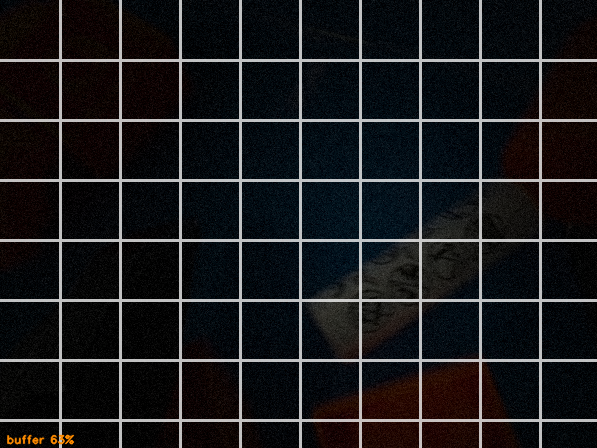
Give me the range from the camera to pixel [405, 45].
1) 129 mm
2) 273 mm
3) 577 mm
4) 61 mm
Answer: 1) 129 mm
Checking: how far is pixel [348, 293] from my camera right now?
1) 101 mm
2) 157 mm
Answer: 1) 101 mm
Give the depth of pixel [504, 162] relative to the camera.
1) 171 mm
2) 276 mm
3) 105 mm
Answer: 3) 105 mm
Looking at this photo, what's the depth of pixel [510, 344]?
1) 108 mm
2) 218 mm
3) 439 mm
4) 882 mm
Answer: 1) 108 mm
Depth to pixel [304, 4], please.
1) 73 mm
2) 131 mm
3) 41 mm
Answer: 2) 131 mm
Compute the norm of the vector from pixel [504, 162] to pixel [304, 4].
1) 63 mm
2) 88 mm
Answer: 1) 63 mm
